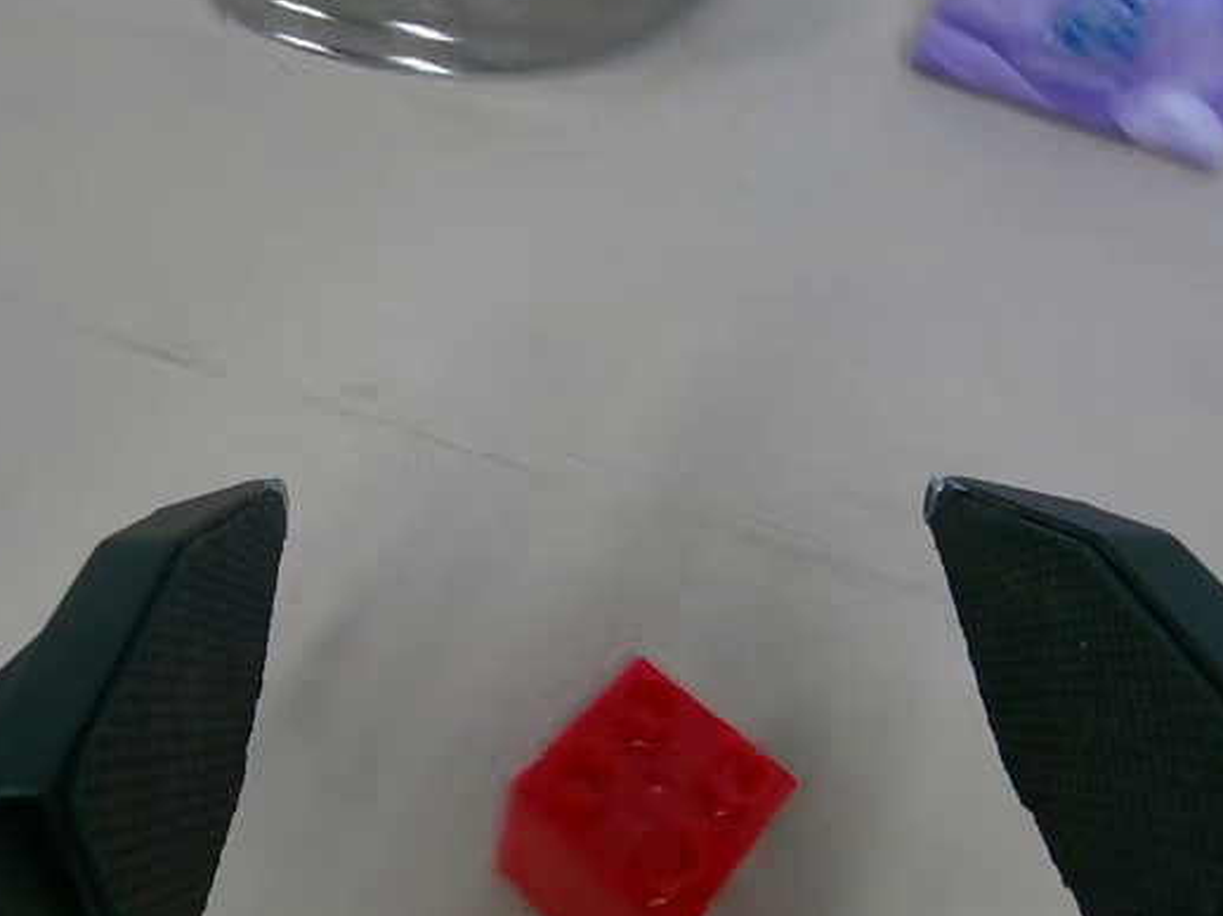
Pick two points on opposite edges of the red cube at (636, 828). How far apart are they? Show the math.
Actual span ≈ 2.8 cm
Endpoints: (542, 754), (718, 892)
Apparent span = √((718 − 542)² + (892 − 754)²) = 224 px
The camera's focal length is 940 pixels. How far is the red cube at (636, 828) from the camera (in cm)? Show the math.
Distance from the camera = focal length × actual span / apparent span = 940 × 2.8 / 224 = 11.8 cm
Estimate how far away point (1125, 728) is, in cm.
7.0
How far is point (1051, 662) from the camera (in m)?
0.079
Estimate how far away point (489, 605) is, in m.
0.187
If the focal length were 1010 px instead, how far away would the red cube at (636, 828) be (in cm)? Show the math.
Distance from the camera = focal length × actual span / apparent span = 1010 × 2.8 / 224 = 12.6 cm
